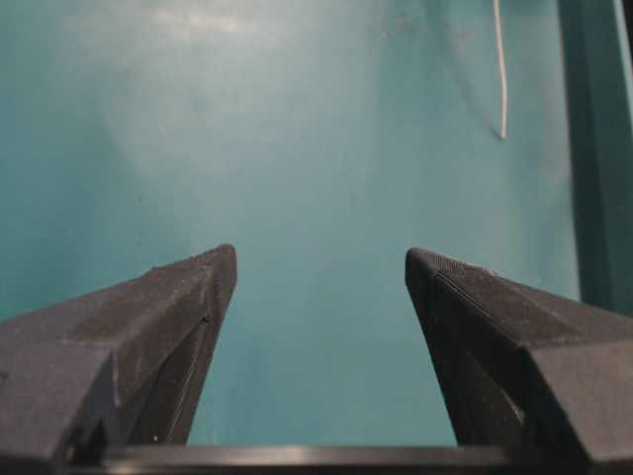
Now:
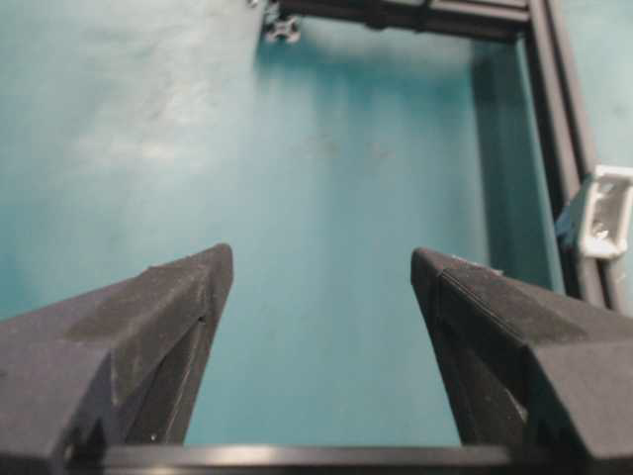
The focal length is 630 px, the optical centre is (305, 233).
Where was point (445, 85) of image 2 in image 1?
out of view
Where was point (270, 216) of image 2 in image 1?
[347, 92]
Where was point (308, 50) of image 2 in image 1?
out of view
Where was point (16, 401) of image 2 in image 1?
on the gripper
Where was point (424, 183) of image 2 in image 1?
[504, 65]
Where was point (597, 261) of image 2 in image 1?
out of view
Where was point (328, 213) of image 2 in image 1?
[405, 91]
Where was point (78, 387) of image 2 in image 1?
on the gripper
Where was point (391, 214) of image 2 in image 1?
[469, 94]
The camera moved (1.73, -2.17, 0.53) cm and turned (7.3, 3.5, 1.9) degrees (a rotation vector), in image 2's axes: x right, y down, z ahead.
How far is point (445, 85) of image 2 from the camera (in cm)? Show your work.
Same point in image 1: out of view, so can't triangulate
Depth by eye ≈ 38.1 cm
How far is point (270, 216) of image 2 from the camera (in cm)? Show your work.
Same point in image 1: (347, 92)
Lens distortion: small
Corrected for the turn = (347, 92) rotated by (-7.3, -3.5, -1.9) degrees = (305, 174)
Disparity in y = 174 - 216 = -42 px
Pixels from centre = 174 - 233 = -59 px
Depth = (focal length * move down - pixels from centre * move ahead) / disparity = (630 * (-2.17) - (-59) * 0.53) / (-42) = (-1367.1 - (-31.27)) / (-42) = -1335.83 / (-42) = 31.8 cm
